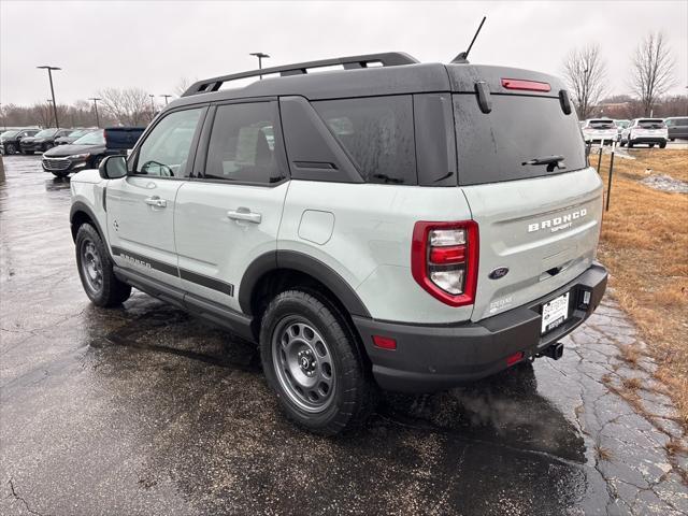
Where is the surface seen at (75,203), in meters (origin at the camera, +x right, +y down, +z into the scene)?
(-2.59, -0.52, 4.84)

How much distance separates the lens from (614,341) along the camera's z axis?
405 centimetres

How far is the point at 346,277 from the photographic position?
2393 millimetres

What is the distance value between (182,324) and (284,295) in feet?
6.93

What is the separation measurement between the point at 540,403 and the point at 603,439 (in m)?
0.43

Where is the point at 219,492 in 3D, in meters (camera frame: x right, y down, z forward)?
(-0.60, 1.13, 2.40)

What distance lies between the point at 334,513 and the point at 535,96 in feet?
7.67

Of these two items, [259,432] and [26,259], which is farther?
[26,259]

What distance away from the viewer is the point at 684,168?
18422 millimetres

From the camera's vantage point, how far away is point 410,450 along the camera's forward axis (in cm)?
271

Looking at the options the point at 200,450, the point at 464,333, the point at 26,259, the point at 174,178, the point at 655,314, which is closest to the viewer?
the point at 464,333

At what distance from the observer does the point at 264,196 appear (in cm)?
280

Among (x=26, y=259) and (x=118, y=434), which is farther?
(x=26, y=259)

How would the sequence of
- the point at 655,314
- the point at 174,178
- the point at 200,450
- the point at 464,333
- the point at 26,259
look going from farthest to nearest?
the point at 26,259
the point at 655,314
the point at 174,178
the point at 200,450
the point at 464,333

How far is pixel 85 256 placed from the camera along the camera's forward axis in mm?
5043

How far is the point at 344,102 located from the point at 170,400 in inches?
84.8

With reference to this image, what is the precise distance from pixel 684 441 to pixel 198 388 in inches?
115

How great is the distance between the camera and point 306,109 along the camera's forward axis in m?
2.68

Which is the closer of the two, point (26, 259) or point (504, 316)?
point (504, 316)

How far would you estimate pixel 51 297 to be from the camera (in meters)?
5.28

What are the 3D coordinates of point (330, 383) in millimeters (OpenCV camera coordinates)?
(-73, 678, 2715)

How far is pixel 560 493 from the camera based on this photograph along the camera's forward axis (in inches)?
93.5

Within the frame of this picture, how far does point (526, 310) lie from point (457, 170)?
2.66 ft
